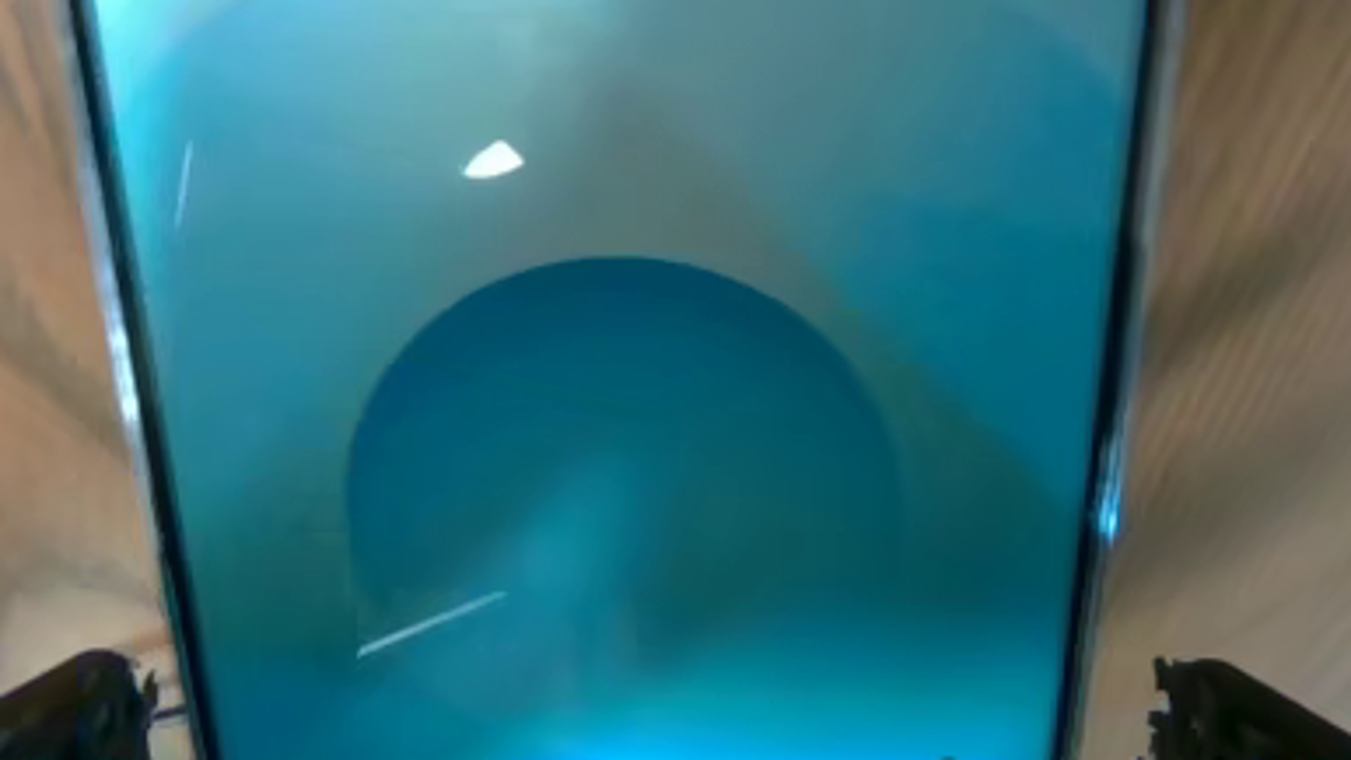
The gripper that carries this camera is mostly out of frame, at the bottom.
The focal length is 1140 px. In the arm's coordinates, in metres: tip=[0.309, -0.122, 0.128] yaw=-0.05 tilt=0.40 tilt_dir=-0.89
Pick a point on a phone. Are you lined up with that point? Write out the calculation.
Phone: at (624, 141)
Where the gripper would land: (635, 726)
Error right in the picture ≈ 0.003 m
Error up in the picture ≈ 0.049 m
Picture right, in the arm's axes = (cos(yaw), sin(yaw)) = (cos(-0.05), sin(-0.05)) = (0.999, -0.050)
Picture up, in the arm's axes = (-sin(yaw), cos(yaw)) = (0.050, 0.999)
Move = error right × picture right + error up × picture up = 0.003 × (0.999, -0.050) + 0.049 × (0.050, 0.999) = (0.005, 0.049) m
Target = tip + move = (0.309, -0.122) + (0.005, 0.049) = (0.314, -0.073) m
Distance to move = √(0.005² + 0.049²) = 0.049 m
Lined up (within 0.02 m)? 0.049 ≥ 0.02, so no
